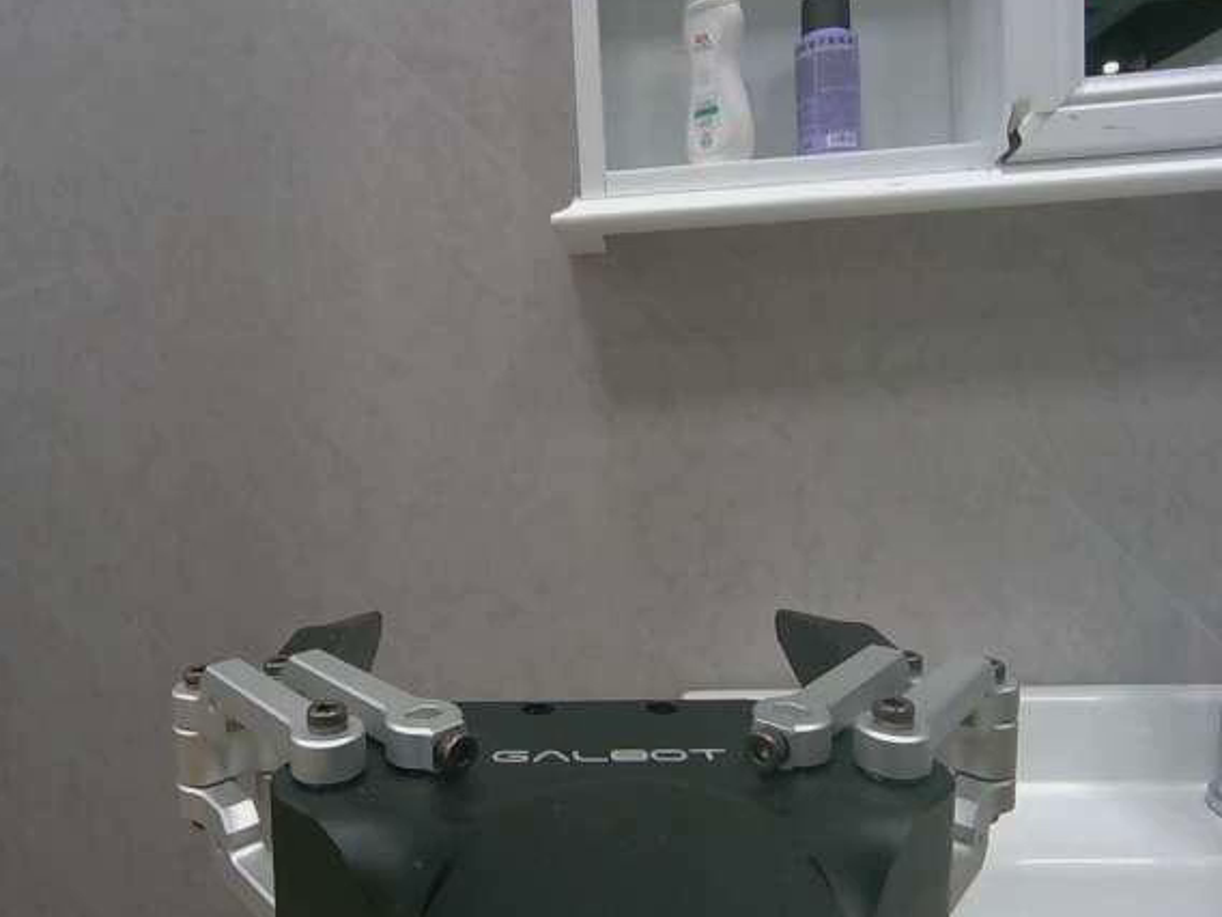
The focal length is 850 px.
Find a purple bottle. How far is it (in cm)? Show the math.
Pixel: (827, 50)
Endpoints: (796, 72), (858, 71)
Size in the image = √((858 - 796)² + (72 - 71)²) = 62 px
Physical size ≈ 4.2 cm
Depth = focal length · physical size / size in the image = 850 · 4.2 / 62 = 57.6 cm
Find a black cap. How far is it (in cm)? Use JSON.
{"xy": [827, 7], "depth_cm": 59.0}
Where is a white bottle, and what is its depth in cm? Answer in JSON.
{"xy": [713, 29], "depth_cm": 57.7}
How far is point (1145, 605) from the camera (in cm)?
65.2
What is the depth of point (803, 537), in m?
0.681
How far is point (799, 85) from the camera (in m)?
0.608
